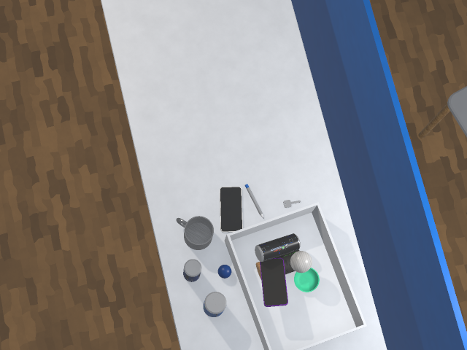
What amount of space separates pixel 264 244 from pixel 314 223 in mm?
225

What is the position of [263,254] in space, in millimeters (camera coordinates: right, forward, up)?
(91, 2863, -240)

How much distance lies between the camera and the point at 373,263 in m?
3.601

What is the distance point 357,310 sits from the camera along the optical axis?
2.858 m

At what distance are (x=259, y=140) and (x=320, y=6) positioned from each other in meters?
0.734

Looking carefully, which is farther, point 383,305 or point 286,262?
point 383,305

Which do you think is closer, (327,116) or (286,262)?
(286,262)

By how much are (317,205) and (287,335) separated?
41.1 centimetres

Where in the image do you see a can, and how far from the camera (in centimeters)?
[214, 304], 282.3 centimeters

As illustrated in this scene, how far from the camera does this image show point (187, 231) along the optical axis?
2.987 metres

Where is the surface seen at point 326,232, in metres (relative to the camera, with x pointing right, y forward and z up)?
(0.285, 2.920, -0.178)

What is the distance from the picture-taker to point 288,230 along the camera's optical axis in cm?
301.1

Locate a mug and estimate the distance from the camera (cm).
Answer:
[197,232], 298.9 cm

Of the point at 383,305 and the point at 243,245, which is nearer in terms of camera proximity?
the point at 243,245

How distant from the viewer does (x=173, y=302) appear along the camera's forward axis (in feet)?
9.637

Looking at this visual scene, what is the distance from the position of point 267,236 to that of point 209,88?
1.708 ft

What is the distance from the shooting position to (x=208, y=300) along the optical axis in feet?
9.265

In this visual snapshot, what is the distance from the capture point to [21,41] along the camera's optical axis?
3.980 metres

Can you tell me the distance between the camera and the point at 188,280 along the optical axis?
2.926 metres
